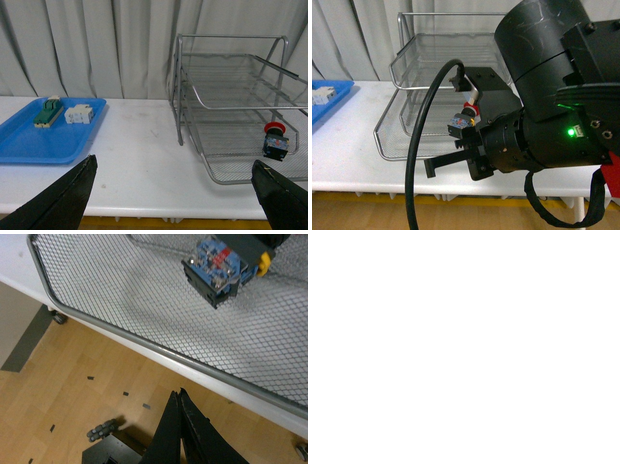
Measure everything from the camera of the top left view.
Euclidean distance to the button at <276, 140> from fingertips = 12.0 inches
